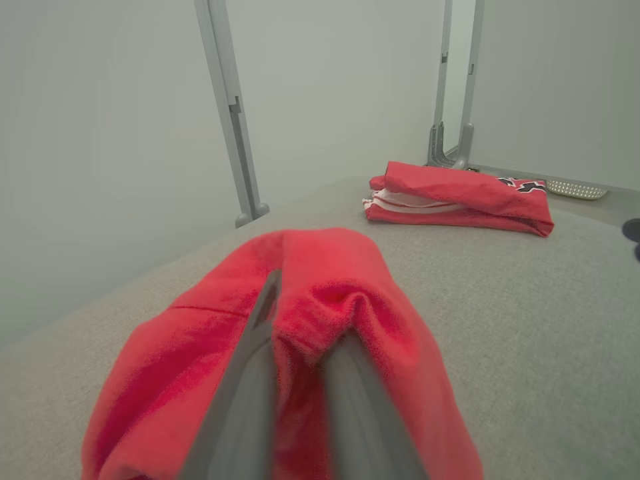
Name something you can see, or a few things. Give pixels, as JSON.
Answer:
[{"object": "folded red garment", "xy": [457, 197]}]

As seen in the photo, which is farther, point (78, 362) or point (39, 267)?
point (39, 267)

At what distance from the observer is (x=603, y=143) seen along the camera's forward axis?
880 mm

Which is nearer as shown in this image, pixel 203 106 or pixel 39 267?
pixel 39 267

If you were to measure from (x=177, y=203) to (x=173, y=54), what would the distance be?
0.902 feet

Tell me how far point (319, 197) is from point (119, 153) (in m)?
0.361

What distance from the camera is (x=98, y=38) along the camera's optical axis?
0.498 meters

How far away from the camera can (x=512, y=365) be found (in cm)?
24.2

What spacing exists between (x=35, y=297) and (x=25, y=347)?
0.331 meters

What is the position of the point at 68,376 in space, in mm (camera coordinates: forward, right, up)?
(237, -197, -107)

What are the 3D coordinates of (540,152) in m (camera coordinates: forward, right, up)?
(1.011, 0.659, 0.262)

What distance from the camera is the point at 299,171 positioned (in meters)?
0.908

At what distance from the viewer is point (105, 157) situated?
0.549 meters

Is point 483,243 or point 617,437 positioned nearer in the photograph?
point 617,437

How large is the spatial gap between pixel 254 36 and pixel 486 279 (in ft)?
2.175

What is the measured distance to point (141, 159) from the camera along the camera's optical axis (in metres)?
0.595

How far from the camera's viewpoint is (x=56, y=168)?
0.499 metres

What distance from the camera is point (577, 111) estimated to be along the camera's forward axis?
90.1 cm
